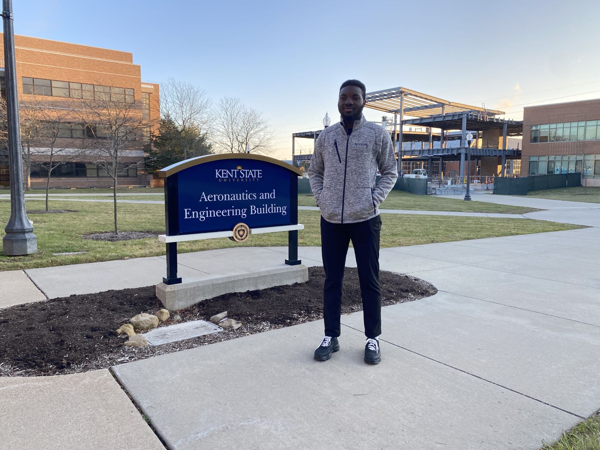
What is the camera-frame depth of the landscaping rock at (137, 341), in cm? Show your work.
Edges: (124, 342), (147, 342)
Real span across the view: about 18.0 cm
Apparent span = 147 - 124 = 23 px
Focal length: about 450 px
Distance from the camera = focal length * real span / apparent span = 450 * 18.0 / 23 = 352.2 cm
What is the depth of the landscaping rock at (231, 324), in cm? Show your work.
Edges: (218, 323), (241, 325)
Real span across the view: about 20.5 cm
Apparent span = sqrt((241 - 218)^2 + (325 - 323)^2) = 23 px
Distance from the camera = focal length * real span / apparent span = 450 * 20.5 / 23 = 401.1 cm
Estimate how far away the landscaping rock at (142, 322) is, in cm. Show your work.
Edges: (129, 320), (158, 320)
Real span across the view: about 25.7 cm
Apparent span = 158 - 129 = 29 px
Distance from the camera = focal length * real span / apparent span = 450 * 25.7 / 29 = 398.8 cm
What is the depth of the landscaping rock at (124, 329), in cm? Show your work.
Edges: (115, 331), (134, 331)
Real span across the view: about 15.5 cm
Apparent span = 134 - 115 = 19 px
Distance from the camera = focal length * real span / apparent span = 450 * 15.5 / 19 = 367.1 cm
